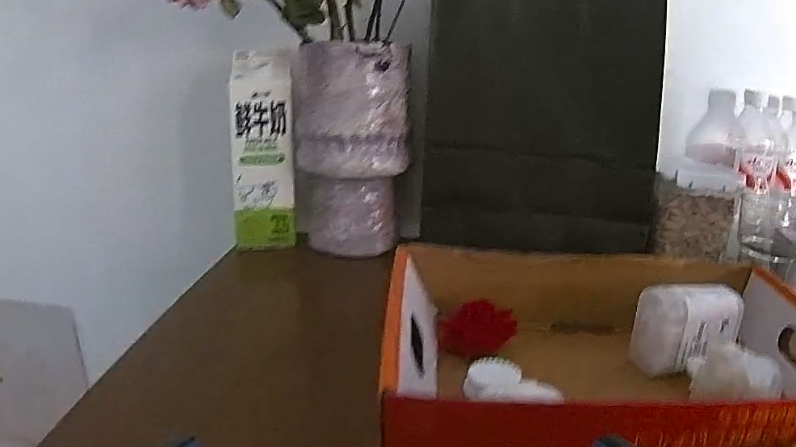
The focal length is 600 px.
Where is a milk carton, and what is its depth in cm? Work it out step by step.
Pixel: (261, 96)
Edge pixels: (231, 150), (292, 148)
Span in the image = sqrt((292 - 231)^2 + (150 - 148)^2) = 61 px
Actual span ≈ 7.0 cm
Depth = focal length * actual span / span in the image = 600 * 7.0 / 61 = 68.9 cm
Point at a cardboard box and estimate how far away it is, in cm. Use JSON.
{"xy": [449, 445], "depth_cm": 29.6}
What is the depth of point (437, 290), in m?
0.505
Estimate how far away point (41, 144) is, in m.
0.792
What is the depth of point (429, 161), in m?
0.632
